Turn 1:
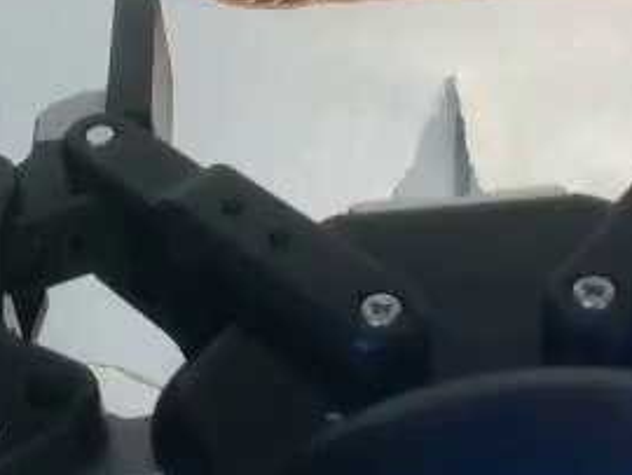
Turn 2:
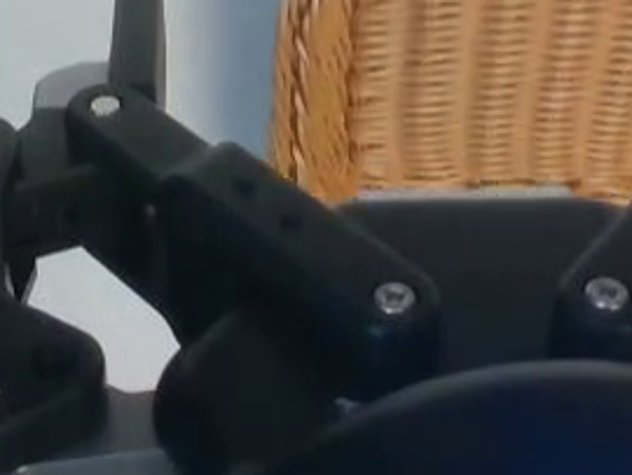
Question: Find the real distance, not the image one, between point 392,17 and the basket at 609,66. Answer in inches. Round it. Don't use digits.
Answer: four inches

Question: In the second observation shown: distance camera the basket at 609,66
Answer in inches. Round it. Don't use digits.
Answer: twenty-two inches

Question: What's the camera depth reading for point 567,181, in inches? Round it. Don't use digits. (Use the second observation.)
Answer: twenty-four inches

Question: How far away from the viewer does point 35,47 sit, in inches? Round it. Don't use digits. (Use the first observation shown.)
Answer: twenty-seven inches

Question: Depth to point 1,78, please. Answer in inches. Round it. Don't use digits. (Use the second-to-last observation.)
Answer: twenty-seven inches

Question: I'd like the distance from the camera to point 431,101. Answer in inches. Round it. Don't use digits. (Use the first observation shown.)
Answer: twenty-eight inches

